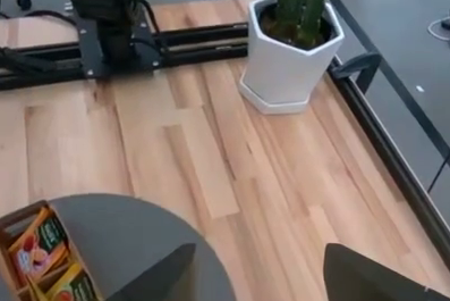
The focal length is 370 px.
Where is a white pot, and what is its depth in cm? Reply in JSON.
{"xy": [285, 68], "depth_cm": 52.6}
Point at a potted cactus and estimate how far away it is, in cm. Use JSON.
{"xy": [295, 28], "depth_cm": 50.6}
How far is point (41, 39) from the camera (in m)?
0.652
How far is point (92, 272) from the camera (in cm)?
45.1
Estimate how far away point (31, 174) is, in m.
0.514
